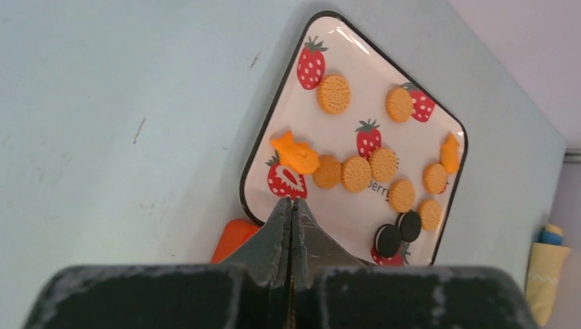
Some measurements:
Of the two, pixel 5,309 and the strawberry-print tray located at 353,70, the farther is the strawberry-print tray located at 353,70.
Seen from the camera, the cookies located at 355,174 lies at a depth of 0.427 meters.
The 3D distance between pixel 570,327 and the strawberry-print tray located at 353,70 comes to 0.746 meters.
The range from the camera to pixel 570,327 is 0.698 meters.
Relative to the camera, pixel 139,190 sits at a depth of 0.310 meters.
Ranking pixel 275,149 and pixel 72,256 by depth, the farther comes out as pixel 275,149.
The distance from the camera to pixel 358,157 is 0.429 meters.
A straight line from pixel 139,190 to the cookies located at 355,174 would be 0.251 meters long.
